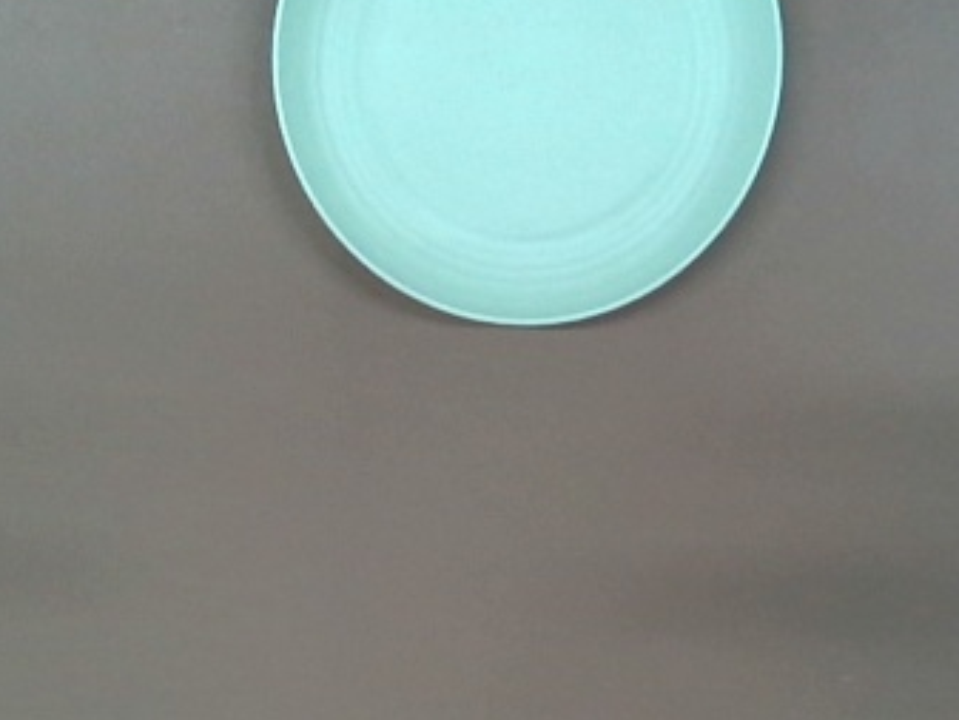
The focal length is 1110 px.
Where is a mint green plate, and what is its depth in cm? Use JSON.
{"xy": [530, 15], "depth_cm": 49.9}
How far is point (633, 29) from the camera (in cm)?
49.9
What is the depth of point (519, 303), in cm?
52.9
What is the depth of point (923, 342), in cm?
54.3
